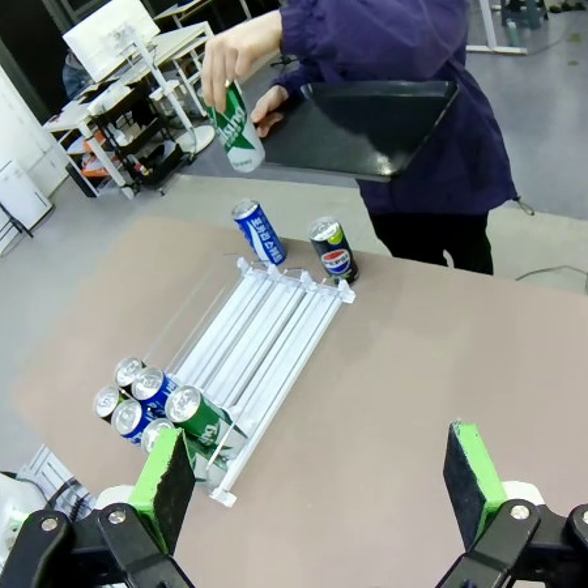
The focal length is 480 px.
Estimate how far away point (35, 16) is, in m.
3.336
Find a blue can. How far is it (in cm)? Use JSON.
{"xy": [247, 212], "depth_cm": 79.2}
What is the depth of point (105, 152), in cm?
288.4
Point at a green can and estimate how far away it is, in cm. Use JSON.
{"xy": [190, 410], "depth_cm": 54.8}
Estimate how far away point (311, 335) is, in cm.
73.5
